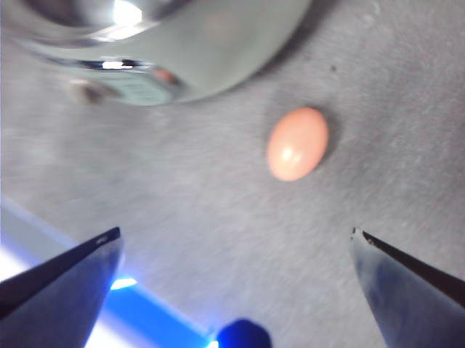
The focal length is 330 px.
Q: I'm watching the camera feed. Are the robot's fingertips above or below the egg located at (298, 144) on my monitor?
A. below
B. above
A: A.
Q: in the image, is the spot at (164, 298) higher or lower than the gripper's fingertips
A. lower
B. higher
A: A.
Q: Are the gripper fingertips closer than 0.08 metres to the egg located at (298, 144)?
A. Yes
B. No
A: B.
